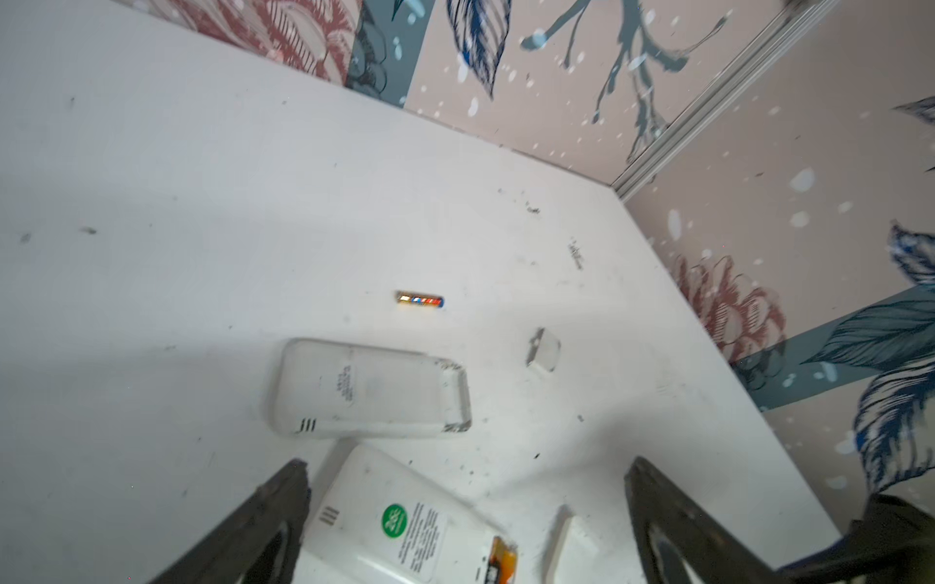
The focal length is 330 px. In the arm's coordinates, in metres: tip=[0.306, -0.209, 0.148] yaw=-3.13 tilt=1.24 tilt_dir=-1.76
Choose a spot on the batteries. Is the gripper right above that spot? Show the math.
Batteries: at (420, 300)
Spot straight below the gripper: (348, 530)
Gap right in the picture ≈ 0.029 m
Gap up in the picture ≈ 0.159 m
Picture right, in the arm's axes = (cos(yaw), sin(yaw)) = (cos(-3.13), sin(-3.13)) = (-1.000, -0.012)
Picture up, in the arm's axes = (-sin(yaw), cos(yaw)) = (0.012, -1.000)
Move = gap right · picture right + gap up · picture up = 0.029 · (-1.000, -0.012) + 0.159 · (0.012, -1.000) = (-0.027, -0.159) m
Target = tip + move = (0.306, -0.209) + (-0.027, -0.159) = (0.279, -0.368) m
Length of the move = √((-0.027)² + (-0.159)²) = 0.161 m
Lined up (within 0.02 m)? 0.161 ≥ 0.02, so no
